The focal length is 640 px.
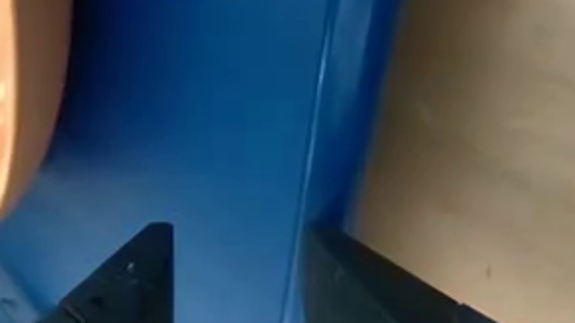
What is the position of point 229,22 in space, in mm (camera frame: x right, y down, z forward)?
(-14, -32, 146)

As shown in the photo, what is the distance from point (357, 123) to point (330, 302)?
31mm

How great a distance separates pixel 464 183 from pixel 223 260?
83 mm

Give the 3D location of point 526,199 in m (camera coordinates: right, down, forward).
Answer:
(0.038, 0.006, 0.112)

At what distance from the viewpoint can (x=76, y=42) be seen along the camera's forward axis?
0.618 feet

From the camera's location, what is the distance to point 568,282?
111mm

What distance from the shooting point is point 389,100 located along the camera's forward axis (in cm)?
12.4

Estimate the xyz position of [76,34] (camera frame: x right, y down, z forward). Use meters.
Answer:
(-0.064, -0.039, 0.187)

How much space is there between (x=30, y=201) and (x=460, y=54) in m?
0.204

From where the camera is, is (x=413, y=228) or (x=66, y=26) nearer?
(x=413, y=228)

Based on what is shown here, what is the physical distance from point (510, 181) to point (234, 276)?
0.293 ft

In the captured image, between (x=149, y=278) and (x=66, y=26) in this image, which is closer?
(x=149, y=278)

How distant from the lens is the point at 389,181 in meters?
0.131

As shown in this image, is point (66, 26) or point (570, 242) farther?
point (66, 26)

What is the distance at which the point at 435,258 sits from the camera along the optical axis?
0.422ft

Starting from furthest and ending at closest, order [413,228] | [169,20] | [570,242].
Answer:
[169,20] > [413,228] > [570,242]

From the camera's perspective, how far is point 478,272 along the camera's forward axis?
122 millimetres

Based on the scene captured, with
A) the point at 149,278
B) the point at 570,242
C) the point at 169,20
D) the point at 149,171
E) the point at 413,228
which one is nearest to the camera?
the point at 149,278

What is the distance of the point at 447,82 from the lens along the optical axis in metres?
0.115

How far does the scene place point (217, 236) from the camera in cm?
17.9

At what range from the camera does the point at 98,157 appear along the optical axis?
205 millimetres

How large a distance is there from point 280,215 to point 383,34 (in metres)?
0.064

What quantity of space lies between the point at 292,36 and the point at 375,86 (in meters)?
0.031
